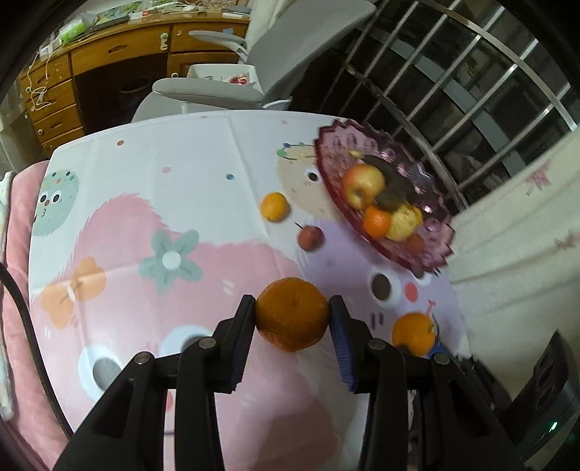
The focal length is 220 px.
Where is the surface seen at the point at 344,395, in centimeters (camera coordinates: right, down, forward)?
(6.5, 17.6, 21.5)

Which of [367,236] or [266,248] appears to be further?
[266,248]

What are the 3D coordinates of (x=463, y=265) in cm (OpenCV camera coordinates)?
(33.6, 3.7, 33.2)

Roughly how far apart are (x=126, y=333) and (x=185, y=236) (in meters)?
0.128

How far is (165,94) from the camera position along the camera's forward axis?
0.987 feet

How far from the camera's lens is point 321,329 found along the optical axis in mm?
109

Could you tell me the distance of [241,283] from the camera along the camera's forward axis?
23.5cm

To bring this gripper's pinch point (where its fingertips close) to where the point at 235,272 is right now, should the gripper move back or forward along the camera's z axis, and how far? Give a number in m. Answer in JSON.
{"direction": "forward", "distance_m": 0.106}

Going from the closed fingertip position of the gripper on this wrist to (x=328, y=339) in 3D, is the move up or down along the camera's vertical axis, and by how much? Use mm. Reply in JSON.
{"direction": "down", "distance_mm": 73}

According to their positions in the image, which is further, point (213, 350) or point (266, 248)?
point (266, 248)

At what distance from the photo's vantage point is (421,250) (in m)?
0.281

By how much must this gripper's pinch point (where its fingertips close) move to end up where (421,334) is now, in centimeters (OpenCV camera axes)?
(9.9, 3.1, 0.5)

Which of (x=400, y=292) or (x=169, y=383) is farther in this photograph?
(x=400, y=292)

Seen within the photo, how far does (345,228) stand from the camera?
0.314 meters

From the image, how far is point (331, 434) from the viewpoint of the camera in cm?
18.9

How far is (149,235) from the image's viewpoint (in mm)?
218

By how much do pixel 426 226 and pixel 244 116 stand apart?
37.6cm

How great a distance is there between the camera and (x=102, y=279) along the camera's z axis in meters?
0.179

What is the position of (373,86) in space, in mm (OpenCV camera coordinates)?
(263, -497, 528)

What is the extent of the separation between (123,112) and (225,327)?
5.199ft

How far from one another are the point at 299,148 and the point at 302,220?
0.146 meters

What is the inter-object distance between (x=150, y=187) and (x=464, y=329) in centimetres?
59.7

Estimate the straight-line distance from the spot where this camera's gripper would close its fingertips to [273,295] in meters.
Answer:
0.025

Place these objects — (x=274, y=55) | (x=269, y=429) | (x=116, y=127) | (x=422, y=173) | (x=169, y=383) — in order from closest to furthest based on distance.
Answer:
(x=169, y=383), (x=269, y=429), (x=116, y=127), (x=422, y=173), (x=274, y=55)

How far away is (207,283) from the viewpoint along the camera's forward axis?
0.728ft

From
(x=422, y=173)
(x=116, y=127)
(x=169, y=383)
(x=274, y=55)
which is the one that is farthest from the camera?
(x=274, y=55)

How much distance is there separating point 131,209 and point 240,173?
156 millimetres
